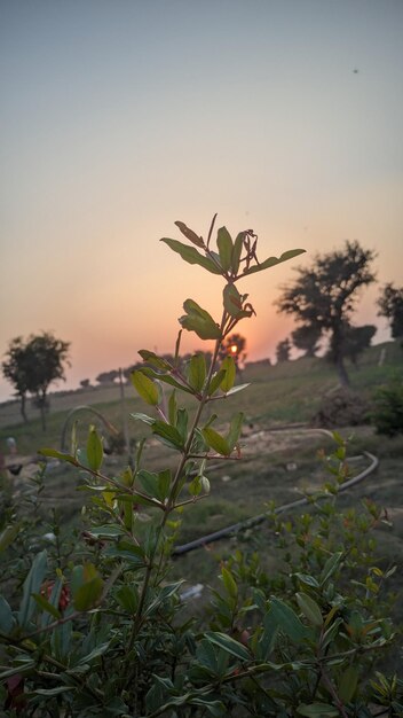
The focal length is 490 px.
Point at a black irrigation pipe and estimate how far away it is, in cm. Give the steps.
Pixel: (263, 516)
Opposite edges: (174, 555), (378, 461)
Span in the image = √((378 - 174)² + (555 - 461)²) = 225 px
Physical span ≈ 212.0 cm
Distance from the camera = focal length × physical span / span in the image = 490 × 212.0 / 225 = 461.7 cm
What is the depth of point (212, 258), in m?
1.29
